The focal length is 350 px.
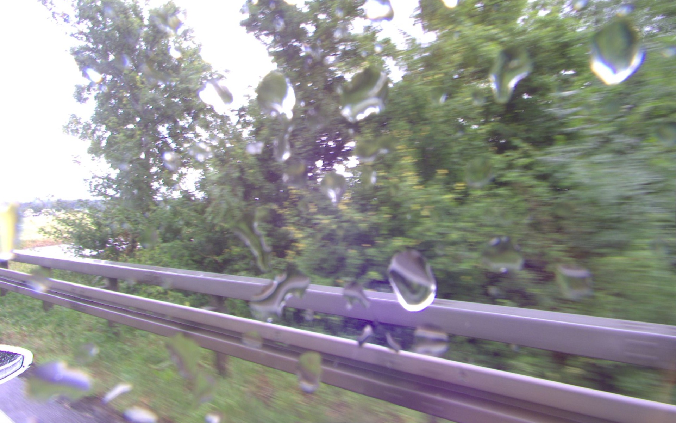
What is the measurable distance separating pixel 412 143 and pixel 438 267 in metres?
1.82

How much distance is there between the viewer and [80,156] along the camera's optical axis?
8566mm

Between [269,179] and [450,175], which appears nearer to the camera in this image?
[450,175]

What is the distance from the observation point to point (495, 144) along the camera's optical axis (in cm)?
650

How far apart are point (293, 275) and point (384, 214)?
2346 millimetres

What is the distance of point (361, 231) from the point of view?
444cm

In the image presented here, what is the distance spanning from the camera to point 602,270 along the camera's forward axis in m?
3.13

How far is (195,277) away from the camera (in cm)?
754

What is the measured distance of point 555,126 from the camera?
5408 mm

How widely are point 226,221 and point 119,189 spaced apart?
3803 mm

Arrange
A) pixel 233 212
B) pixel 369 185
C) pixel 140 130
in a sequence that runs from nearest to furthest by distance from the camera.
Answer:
pixel 369 185, pixel 233 212, pixel 140 130

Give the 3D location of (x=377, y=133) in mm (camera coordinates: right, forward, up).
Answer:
(660, 5797, 1353)

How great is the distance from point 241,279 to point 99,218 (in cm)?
403

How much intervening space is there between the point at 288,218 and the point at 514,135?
13.0ft

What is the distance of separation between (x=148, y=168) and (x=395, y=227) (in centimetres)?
696

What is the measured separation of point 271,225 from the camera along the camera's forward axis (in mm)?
5939

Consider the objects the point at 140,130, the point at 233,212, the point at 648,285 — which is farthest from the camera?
the point at 140,130

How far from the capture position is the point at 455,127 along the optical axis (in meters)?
4.88

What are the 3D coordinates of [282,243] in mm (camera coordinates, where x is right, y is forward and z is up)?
(-976, 6025, -428)

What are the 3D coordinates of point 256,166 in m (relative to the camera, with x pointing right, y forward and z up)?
(-1.43, 6.00, 0.86)

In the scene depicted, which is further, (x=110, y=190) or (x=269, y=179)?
(x=110, y=190)

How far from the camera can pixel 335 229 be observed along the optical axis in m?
4.30

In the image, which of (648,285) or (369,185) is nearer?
(648,285)
